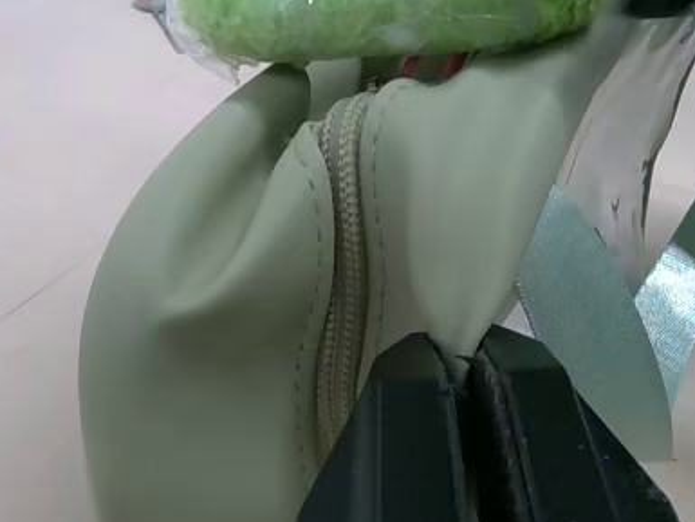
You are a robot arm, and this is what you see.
[INFO] depth to the surface at (x=244, y=519) (centimeters): 11.6
[INFO] the surface at (x=374, y=210) depth (from camera) (centimeters): 11.1
[INFO] further back: the surface at (x=20, y=340) or the surface at (x=327, y=22): surface at (x=20, y=340)
